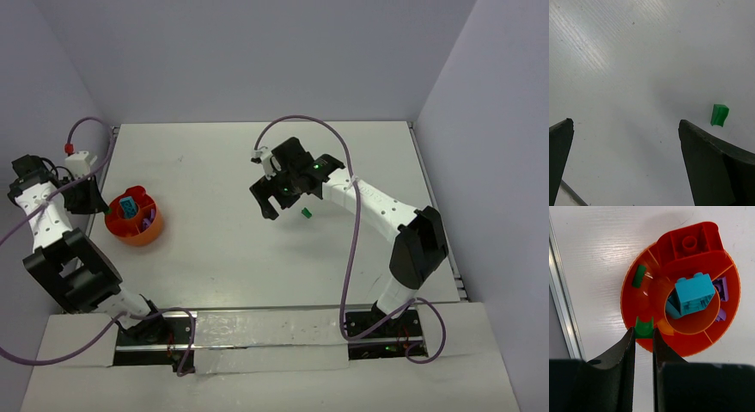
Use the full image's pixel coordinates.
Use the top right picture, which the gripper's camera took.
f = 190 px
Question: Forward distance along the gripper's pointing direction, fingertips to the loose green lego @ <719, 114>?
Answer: about 3.0in

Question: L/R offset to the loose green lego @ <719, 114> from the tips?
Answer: 5.1in right

